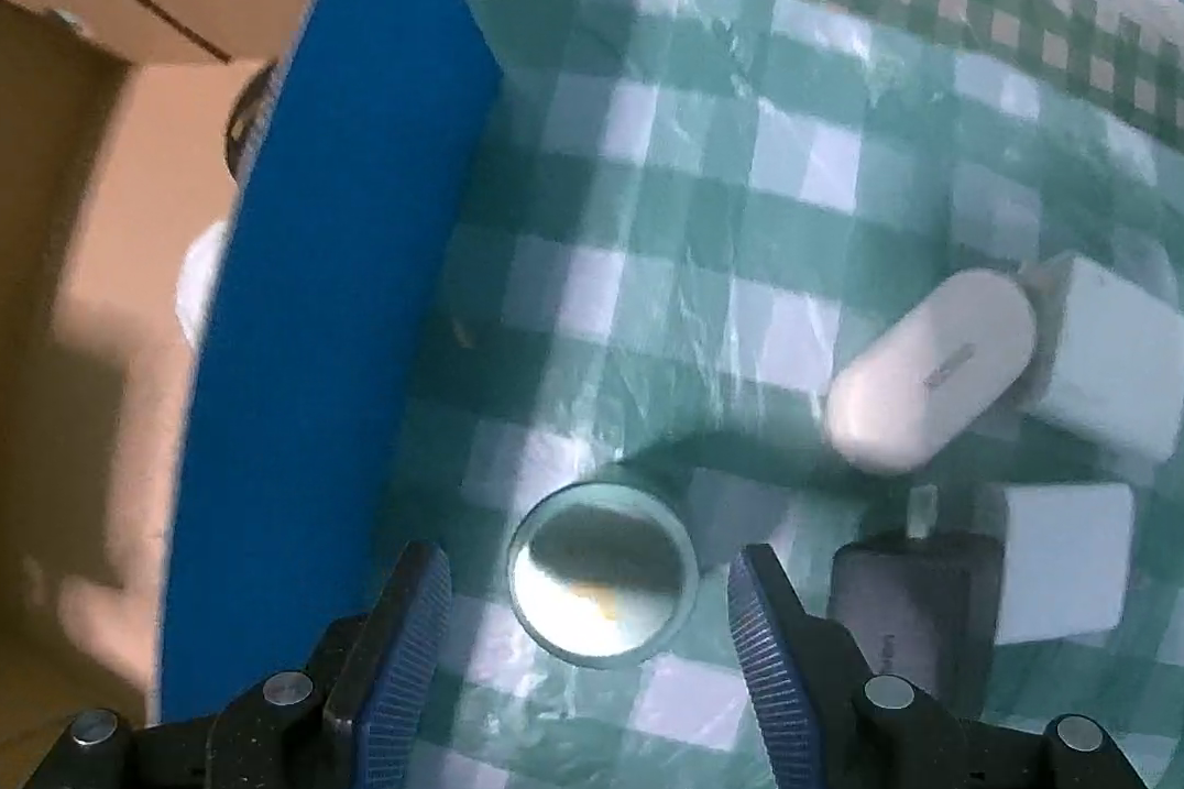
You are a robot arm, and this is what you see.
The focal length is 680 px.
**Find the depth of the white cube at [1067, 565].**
The depth is 16.3 cm.

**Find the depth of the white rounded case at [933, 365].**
The depth is 17.3 cm.

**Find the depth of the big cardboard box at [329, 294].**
The depth is 15.2 cm.

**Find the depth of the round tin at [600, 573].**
The depth is 14.5 cm.

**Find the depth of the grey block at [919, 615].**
The depth is 15.0 cm.

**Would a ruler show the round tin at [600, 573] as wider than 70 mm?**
No.

